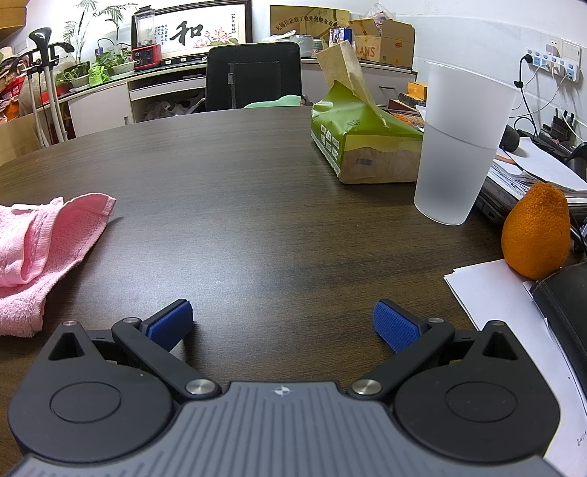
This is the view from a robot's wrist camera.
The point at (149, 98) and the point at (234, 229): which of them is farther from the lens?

the point at (149, 98)

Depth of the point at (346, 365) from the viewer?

0.134 m

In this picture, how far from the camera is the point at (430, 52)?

1.245 m

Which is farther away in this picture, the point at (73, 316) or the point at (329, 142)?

the point at (329, 142)

